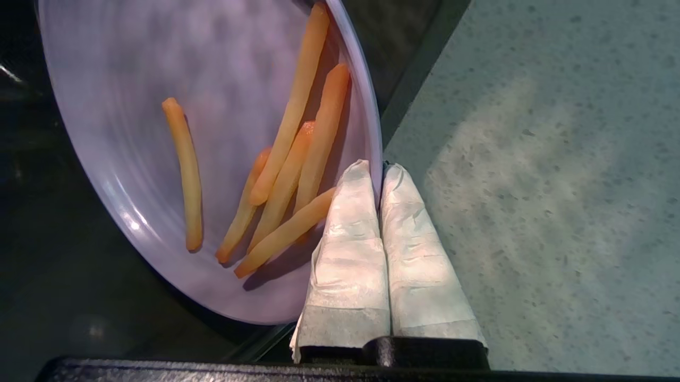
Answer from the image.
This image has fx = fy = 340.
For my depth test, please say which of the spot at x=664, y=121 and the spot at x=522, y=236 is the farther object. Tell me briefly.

the spot at x=522, y=236

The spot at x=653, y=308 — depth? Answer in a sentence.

The depth is 17.7 cm.

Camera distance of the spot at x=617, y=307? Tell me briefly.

18.6 cm, roughly.

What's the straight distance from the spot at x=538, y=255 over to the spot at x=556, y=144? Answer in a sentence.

It comes to 6.7 cm.

